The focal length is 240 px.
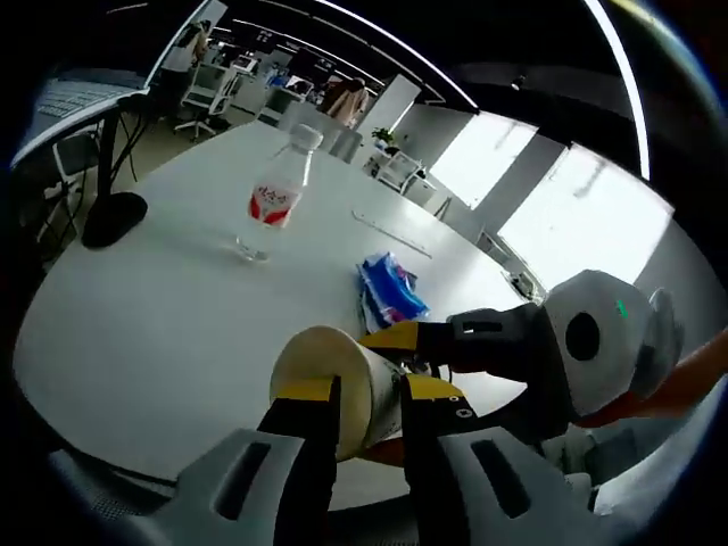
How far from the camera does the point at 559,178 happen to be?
2.226 m

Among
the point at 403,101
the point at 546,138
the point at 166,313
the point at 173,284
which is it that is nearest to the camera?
the point at 166,313

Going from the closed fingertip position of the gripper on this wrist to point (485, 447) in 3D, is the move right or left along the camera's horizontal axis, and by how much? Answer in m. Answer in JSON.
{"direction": "right", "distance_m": 0.035}

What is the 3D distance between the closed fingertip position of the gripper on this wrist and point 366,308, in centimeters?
21.3

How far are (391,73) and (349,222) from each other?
6.179m

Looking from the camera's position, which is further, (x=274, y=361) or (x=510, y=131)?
(x=510, y=131)

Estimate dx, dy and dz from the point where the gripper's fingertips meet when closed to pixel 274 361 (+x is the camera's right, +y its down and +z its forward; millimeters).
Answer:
(-90, 36, 82)

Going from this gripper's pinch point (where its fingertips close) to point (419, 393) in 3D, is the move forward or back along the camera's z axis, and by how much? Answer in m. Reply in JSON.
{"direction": "back", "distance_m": 0.036}

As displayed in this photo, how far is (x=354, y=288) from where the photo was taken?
14.68 inches

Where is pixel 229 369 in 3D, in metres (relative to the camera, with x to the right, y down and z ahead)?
(-0.123, 0.085, 0.170)

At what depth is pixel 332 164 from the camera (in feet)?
2.924

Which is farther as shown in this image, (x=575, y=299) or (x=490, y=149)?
(x=490, y=149)

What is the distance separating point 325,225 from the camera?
47.4cm

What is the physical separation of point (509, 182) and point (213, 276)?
11.971 feet

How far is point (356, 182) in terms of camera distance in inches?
34.54

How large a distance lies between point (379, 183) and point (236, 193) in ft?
2.822

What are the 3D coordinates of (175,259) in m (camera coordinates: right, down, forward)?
(-0.218, -0.012, 0.203)

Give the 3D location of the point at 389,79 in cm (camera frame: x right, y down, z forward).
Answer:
(46.1, -470.2, 449.6)

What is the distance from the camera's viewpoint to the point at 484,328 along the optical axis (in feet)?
0.456

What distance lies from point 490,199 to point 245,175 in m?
3.437

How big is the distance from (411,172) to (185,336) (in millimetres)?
3641

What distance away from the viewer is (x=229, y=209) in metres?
0.321

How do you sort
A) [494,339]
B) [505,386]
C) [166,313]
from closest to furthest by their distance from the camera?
[494,339], [166,313], [505,386]

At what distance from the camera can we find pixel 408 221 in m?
0.893

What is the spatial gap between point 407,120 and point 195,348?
7256 mm

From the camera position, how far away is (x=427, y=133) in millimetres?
4956

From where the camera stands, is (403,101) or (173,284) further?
(403,101)
